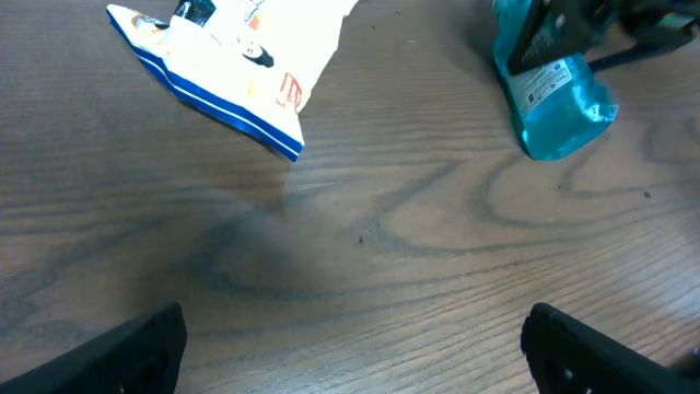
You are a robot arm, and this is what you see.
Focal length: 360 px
Question: What's the lateral misalignment of the blue mouthwash bottle at (x=564, y=107) relative to the jaws? Round it. Reply in plain English.
Answer: The left/right gap between the gripper fingers and the blue mouthwash bottle at (x=564, y=107) measures 16 centimeters right.

Question: Lateral offset direction of the snack bag at (x=238, y=54) relative to the TCP: left or right? Reply in plain English.
Answer: Measured against the claw, the snack bag at (x=238, y=54) lies left.

Question: What's the camera depth reading for the snack bag at (x=238, y=54)? Round it. Reply in plain English.
Answer: Relative to the camera, the snack bag at (x=238, y=54) sits at a depth of 21 centimeters.

Question: From the end effector's own viewpoint, up or down to point at the blue mouthwash bottle at (x=564, y=107)? Reply in plain English.
Answer: In the gripper's camera frame, the direction toward the blue mouthwash bottle at (x=564, y=107) is up.

